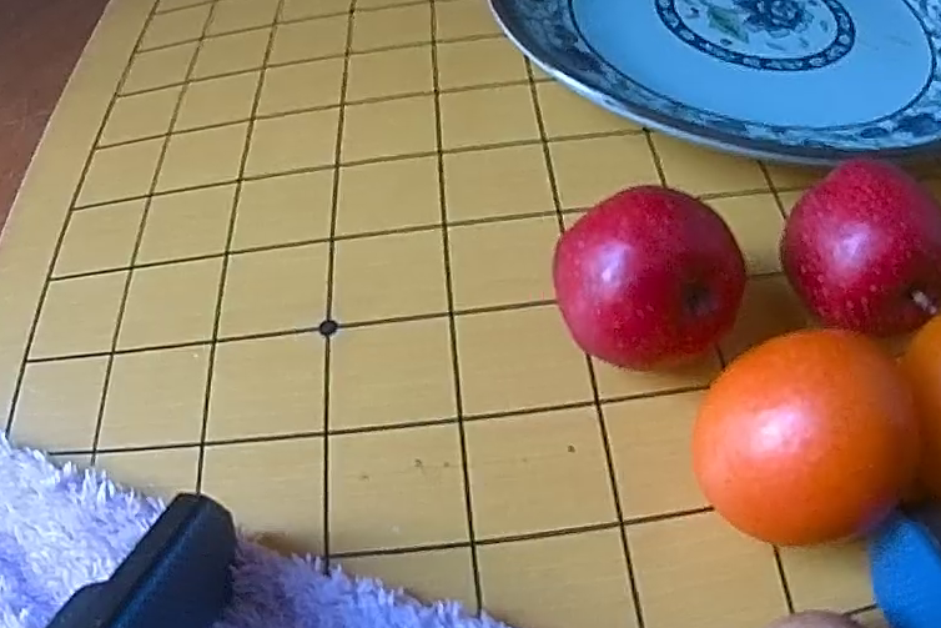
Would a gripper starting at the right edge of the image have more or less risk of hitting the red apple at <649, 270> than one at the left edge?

more

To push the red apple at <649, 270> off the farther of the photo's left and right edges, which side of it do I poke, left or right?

right

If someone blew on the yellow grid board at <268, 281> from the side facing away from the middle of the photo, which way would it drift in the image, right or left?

right

